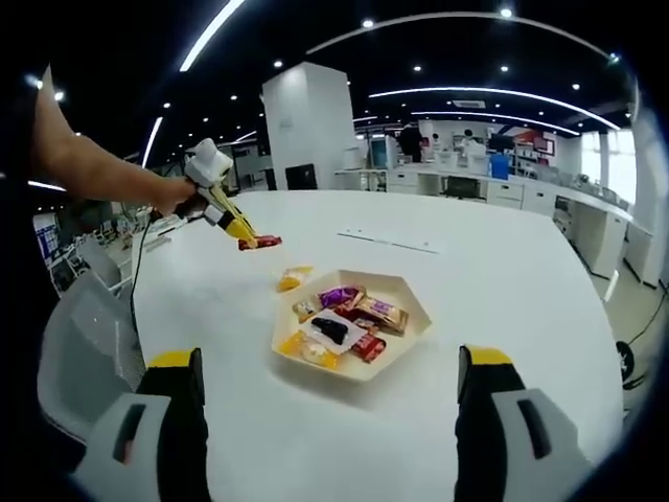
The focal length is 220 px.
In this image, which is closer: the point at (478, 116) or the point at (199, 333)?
point at (199, 333)
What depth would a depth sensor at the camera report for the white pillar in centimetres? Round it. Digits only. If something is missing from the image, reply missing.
275
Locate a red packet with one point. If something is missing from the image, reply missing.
(261, 242)
